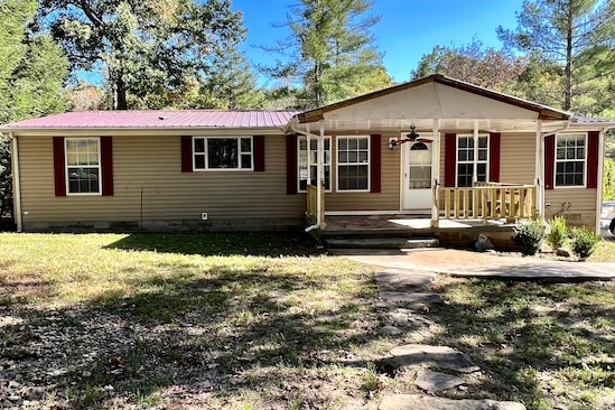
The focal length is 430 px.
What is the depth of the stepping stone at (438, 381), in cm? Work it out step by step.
Edges: (416, 375), (463, 383)
Real span ≈ 33.3 cm
Span in the image = √((463 - 416)² + (383 - 375)²) = 48 px
Depth = focal length · real span / span in the image = 430 · 33.3 / 48 = 298.3 cm
